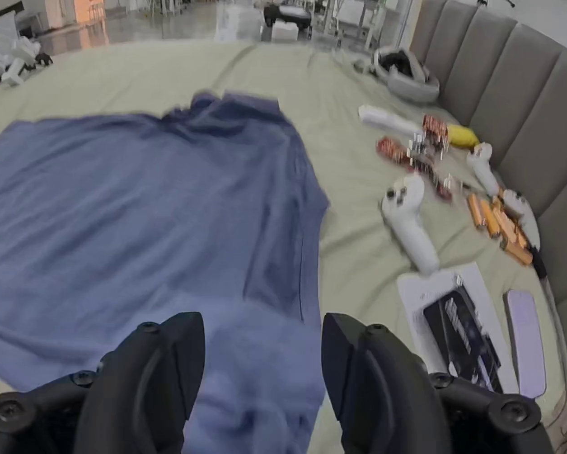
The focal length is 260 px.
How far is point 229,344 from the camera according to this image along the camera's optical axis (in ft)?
0.695

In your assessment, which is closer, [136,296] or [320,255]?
[136,296]

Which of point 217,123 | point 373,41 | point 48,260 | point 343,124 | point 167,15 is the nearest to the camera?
point 48,260

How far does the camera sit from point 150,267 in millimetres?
240

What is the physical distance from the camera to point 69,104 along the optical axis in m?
0.405

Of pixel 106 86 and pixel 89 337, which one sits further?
pixel 106 86

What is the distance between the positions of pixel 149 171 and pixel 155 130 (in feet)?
0.349

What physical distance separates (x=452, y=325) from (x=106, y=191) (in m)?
0.452

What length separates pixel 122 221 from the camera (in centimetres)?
26.4

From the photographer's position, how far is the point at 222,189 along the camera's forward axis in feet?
1.045

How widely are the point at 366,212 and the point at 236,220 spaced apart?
17.0 centimetres

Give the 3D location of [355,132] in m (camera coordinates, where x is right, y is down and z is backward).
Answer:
(0.138, -0.175, -0.452)

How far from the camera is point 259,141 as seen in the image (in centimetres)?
38.6

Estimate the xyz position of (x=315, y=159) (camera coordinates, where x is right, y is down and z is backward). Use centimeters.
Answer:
(5.0, -10.2, -38.3)

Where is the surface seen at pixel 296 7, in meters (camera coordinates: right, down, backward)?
(0.260, -3.202, -2.878)

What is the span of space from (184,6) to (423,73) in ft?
20.848

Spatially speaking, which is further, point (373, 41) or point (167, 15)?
point (167, 15)

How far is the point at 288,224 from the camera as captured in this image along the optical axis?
302 mm

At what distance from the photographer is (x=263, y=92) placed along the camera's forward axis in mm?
501

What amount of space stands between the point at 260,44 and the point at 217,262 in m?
0.846

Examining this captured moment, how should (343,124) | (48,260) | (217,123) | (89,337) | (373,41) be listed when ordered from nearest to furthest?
(89,337), (48,260), (217,123), (343,124), (373,41)

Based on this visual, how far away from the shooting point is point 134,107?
0.414m

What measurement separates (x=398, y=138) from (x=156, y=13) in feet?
19.763
